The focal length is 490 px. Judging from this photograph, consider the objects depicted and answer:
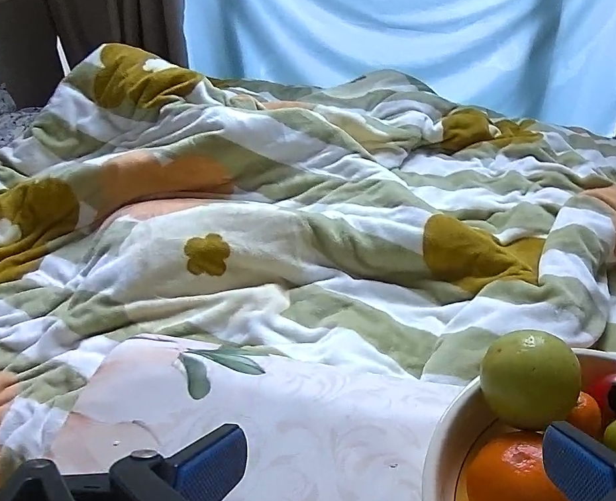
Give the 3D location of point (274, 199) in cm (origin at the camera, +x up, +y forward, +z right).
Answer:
(8.2, 78.3, -5.4)

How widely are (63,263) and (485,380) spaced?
69.9 centimetres

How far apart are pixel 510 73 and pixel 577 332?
98.9cm

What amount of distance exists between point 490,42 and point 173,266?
1043mm

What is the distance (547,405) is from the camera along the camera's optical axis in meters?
0.207

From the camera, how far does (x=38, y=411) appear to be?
19.25 inches

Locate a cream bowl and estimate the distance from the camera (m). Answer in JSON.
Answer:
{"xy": [437, 454], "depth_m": 0.215}

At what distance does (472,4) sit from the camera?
1153 mm

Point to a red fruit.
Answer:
(605, 383)

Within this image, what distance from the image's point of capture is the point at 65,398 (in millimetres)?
501

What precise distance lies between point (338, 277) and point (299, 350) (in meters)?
0.137

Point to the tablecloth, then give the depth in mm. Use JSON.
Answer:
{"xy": [295, 451], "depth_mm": 258}

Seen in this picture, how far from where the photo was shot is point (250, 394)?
292mm

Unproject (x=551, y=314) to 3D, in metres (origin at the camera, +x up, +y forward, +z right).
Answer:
(-0.065, 0.480, 0.259)

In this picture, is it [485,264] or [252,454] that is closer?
[252,454]

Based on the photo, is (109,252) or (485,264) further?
(109,252)

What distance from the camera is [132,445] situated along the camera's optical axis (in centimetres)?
26.5

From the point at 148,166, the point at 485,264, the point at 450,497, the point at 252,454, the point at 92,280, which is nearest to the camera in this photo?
the point at 450,497

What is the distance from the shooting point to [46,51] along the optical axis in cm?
125.8

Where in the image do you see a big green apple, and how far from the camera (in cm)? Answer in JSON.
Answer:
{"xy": [530, 380], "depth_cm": 21.1}

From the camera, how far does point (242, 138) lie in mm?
791

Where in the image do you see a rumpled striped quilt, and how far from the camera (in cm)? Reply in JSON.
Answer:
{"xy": [328, 226], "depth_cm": 67.0}
